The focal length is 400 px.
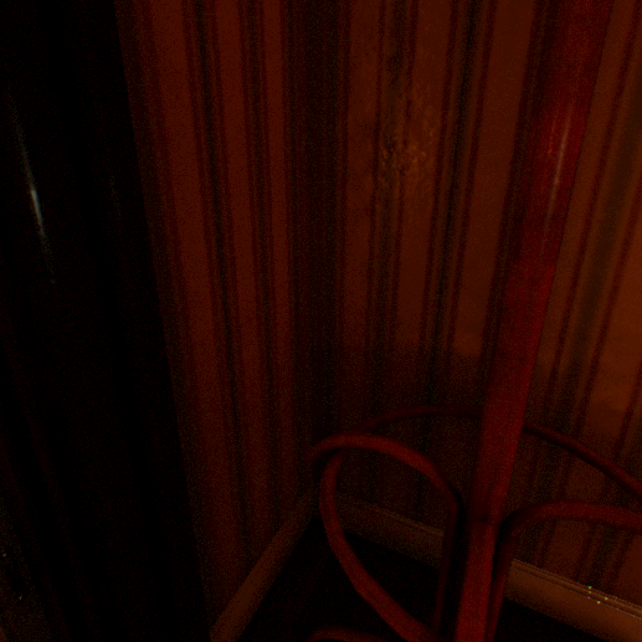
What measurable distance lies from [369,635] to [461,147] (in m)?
1.19

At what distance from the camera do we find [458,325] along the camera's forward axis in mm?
1084

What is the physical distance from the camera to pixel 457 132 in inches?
36.9

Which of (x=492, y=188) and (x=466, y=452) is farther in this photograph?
(x=466, y=452)

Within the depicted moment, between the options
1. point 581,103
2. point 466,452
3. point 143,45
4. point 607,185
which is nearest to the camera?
point 581,103

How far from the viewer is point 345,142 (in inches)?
41.3

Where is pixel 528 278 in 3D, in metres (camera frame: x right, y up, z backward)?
(0.27, 0.06, -0.55)

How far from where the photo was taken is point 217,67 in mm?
732

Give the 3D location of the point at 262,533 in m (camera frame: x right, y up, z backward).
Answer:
(-0.18, -0.65, -1.21)

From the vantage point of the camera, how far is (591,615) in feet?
3.90

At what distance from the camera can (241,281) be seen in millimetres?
905

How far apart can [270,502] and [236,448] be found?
12.8 inches

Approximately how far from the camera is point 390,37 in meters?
0.93

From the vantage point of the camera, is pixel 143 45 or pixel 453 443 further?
pixel 453 443

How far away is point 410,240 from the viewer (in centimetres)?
106

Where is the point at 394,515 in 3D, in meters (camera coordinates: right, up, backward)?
(0.25, -0.67, -1.39)

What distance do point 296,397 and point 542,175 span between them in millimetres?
943

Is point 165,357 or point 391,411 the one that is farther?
point 391,411

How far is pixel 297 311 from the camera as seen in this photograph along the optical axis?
1.18m

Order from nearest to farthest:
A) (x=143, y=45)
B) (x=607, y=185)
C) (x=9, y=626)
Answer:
(x=143, y=45)
(x=9, y=626)
(x=607, y=185)

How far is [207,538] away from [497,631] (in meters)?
0.91

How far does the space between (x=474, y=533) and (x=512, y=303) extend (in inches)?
13.1

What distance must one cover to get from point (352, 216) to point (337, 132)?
0.22 meters
